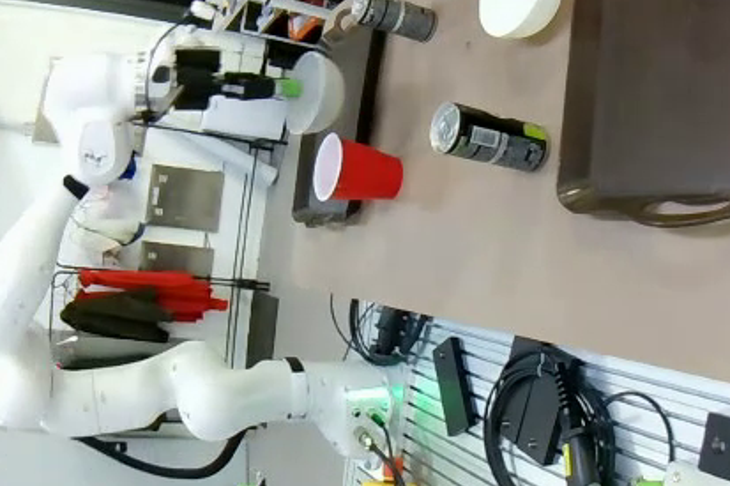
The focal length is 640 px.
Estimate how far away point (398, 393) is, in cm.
116.1
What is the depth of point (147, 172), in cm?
408.7
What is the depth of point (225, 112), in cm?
401.7
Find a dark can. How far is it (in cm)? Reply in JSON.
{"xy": [463, 131], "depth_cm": 58.7}
